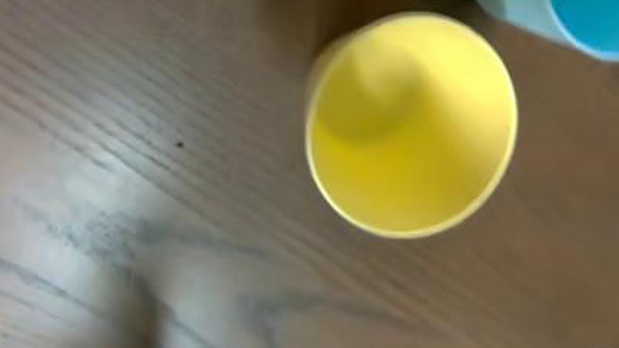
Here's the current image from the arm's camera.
Please report the distance between the lens and pixel (541, 60).
=> Around 256 millimetres.
So how far is pixel (541, 60) from pixel (442, 125)?
=> Around 81 millimetres.
I'd like to know the distance between pixel (416, 133) and pixel (95, 182).
=> Around 157 millimetres.
Please verify whether the lens is less than 410 millimetres from pixel (442, 125).
=> Yes.
Camera distance of pixel (416, 133)?
=> Around 233 millimetres.
